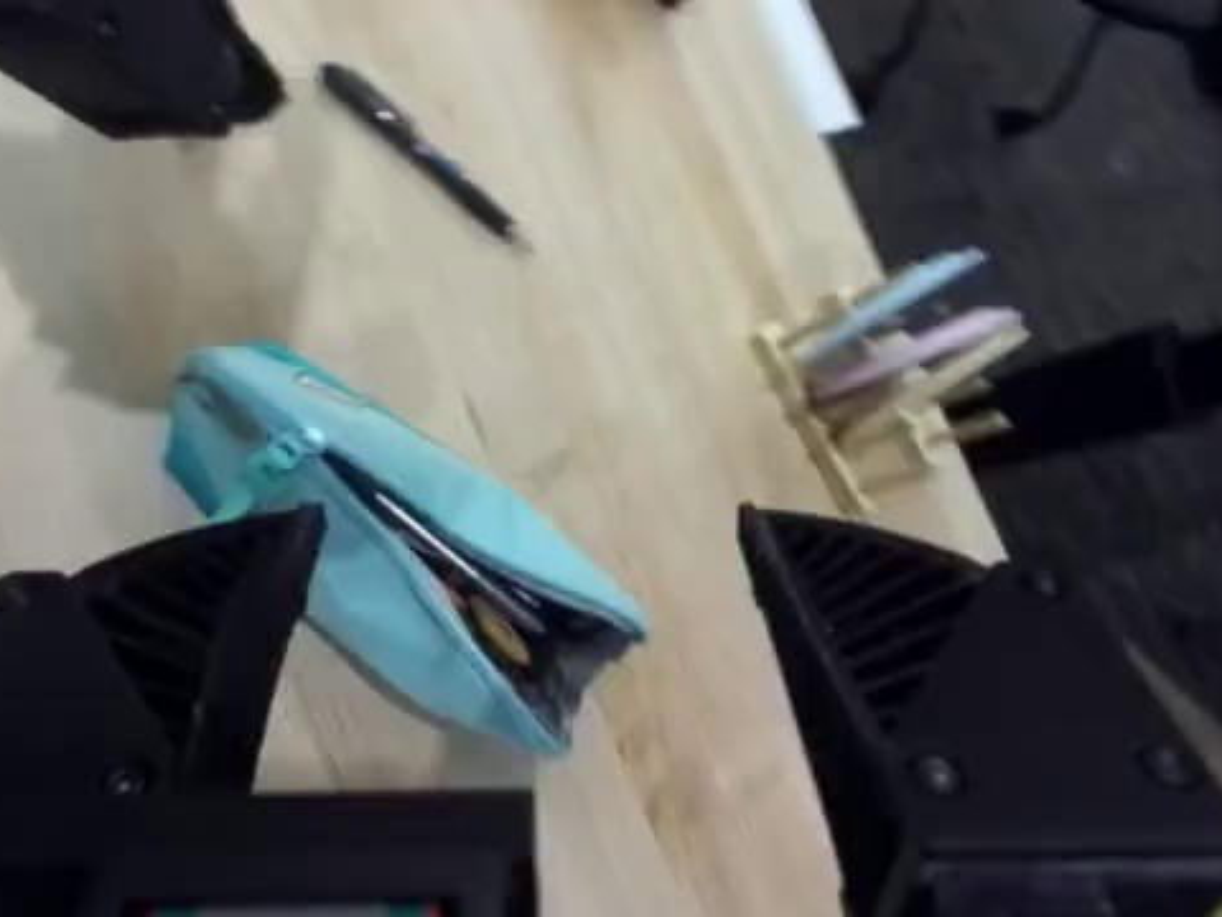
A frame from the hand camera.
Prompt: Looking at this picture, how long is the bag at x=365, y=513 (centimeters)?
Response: Around 22.4 cm, longest side.

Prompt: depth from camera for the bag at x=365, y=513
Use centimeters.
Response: It's 36.4 cm away.

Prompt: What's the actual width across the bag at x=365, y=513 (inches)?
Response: Probably around 3.9 in.

